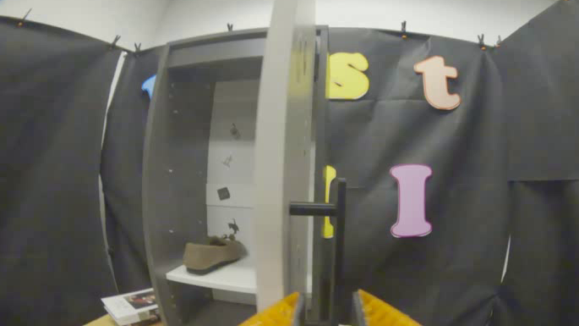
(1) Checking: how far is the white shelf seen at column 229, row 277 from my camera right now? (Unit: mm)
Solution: 576 mm
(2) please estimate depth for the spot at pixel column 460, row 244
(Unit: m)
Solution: 0.868 m
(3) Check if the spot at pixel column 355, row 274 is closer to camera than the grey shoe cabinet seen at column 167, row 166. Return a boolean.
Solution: false
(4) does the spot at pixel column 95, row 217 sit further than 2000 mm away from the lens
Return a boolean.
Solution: false
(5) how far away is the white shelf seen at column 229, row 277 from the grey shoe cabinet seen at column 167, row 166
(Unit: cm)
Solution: 33.7 cm
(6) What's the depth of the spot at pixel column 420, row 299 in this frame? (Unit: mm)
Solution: 885 mm
